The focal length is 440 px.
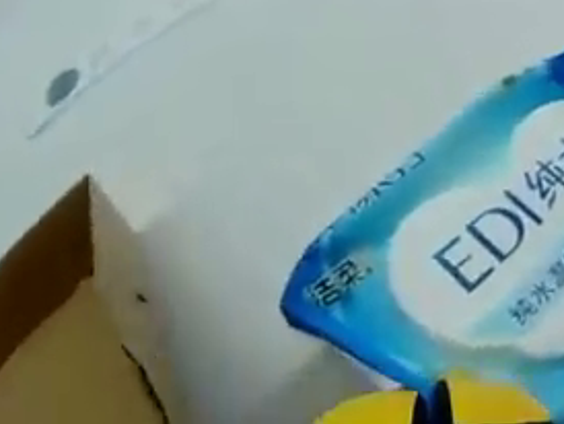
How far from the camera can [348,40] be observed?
268 mm

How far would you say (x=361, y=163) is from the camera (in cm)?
22.0

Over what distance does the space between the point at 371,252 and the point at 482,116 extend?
68mm

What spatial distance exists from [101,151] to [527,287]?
10.54 inches

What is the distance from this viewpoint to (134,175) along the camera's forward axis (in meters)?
0.261

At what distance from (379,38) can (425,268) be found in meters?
0.186

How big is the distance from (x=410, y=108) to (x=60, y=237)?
202mm

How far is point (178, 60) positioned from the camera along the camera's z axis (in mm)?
305

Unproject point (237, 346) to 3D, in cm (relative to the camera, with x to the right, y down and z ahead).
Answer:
(-2.3, 6.1, 19.4)

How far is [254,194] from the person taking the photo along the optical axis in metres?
0.229

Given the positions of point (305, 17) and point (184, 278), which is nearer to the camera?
point (184, 278)

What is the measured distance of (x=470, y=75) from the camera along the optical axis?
0.229 metres

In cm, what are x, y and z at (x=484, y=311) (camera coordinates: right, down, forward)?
(6.1, 3.2, 12.2)

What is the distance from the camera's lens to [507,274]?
12.4cm

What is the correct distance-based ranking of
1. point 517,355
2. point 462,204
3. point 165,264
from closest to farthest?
point 517,355, point 462,204, point 165,264

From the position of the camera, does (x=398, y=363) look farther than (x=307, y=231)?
No

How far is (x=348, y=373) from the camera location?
0.573ft

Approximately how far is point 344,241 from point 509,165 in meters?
0.065

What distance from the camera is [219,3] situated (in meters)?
0.331

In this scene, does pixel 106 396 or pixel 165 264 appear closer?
pixel 106 396

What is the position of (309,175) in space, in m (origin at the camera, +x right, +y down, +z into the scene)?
(0.014, -0.018, 0.225)

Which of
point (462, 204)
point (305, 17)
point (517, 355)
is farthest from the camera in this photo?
point (305, 17)

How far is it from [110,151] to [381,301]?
22.0cm
